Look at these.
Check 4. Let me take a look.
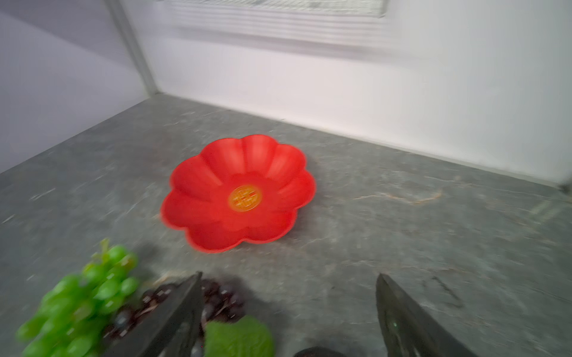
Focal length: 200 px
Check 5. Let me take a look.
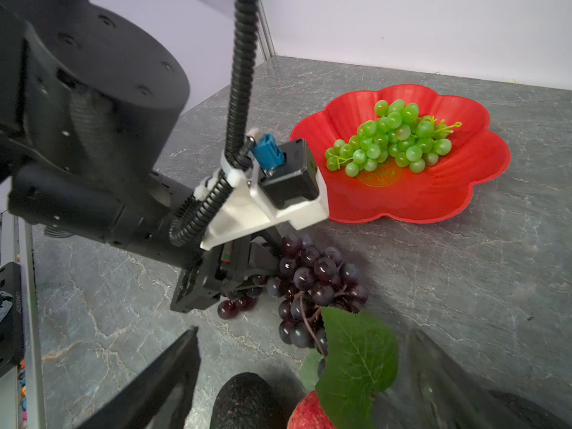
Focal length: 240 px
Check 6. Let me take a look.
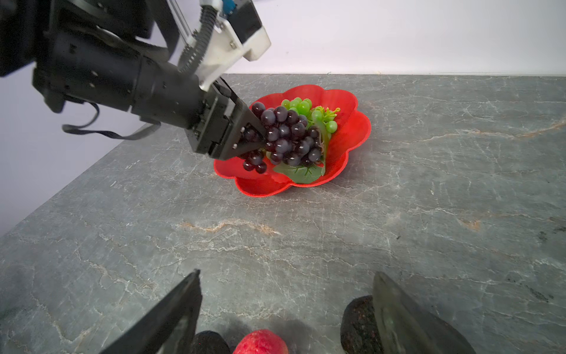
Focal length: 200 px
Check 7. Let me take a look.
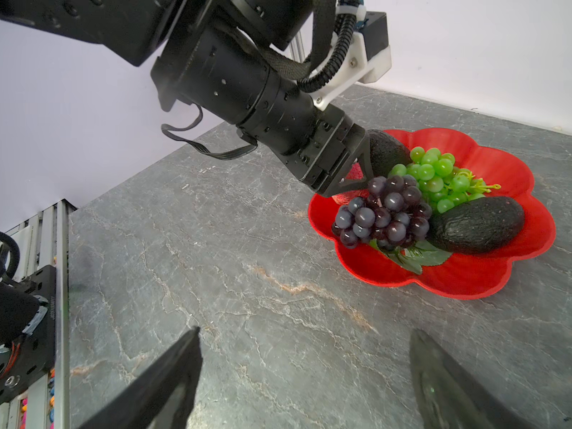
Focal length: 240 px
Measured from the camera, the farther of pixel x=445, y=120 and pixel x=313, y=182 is pixel x=445, y=120.
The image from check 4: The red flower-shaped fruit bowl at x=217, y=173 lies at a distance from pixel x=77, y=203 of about 0.26 meters.
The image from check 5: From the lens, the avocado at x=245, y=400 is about 0.18 meters away.
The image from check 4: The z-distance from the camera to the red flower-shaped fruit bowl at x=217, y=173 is 0.41 meters.
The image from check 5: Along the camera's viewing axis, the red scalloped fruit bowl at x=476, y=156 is 0.25 meters out.
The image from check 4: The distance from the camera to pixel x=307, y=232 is 0.33 meters.
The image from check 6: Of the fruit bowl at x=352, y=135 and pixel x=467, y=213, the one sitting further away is the fruit bowl at x=352, y=135.
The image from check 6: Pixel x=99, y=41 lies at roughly 0.13 meters from the camera.
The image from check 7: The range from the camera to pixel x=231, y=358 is 0.27 meters.
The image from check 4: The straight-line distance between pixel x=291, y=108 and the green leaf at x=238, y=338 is 0.49 meters.
